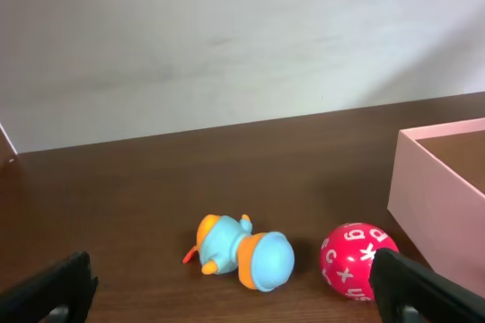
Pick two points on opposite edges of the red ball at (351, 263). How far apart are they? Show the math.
Actual span ≈ 6.2 cm
Edges: (337, 290), (371, 225)
Span in pixels = √((371 - 337)² + (290 - 225)²) = 73 px
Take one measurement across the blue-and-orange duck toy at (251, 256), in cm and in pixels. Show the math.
Actual span ≈ 10.2 cm
Edges: (197, 231), (289, 274)
Span in pixels = √((289 - 197)² + (274 - 231)²) = 102 px
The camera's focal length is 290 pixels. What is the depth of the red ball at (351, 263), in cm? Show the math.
Distance from the camera = focal length · actual span / span in pixels = 290 · 6.2 / 73 = 24.6 cm
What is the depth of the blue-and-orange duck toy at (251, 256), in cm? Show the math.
Distance from the camera = focal length · actual span / span in pixels = 290 · 10.2 / 102 = 29.0 cm
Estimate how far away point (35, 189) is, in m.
0.512
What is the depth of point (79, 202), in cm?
45.4
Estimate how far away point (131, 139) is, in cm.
63.7
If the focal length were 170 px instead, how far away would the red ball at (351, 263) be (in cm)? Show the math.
Distance from the camera = focal length · actual span / span in pixels = 170 · 6.2 / 73 = 14.4 cm
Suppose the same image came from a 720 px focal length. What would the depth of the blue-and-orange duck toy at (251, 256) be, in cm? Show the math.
Distance from the camera = focal length · actual span / span in pixels = 720 · 10.2 / 102 = 72.0 cm
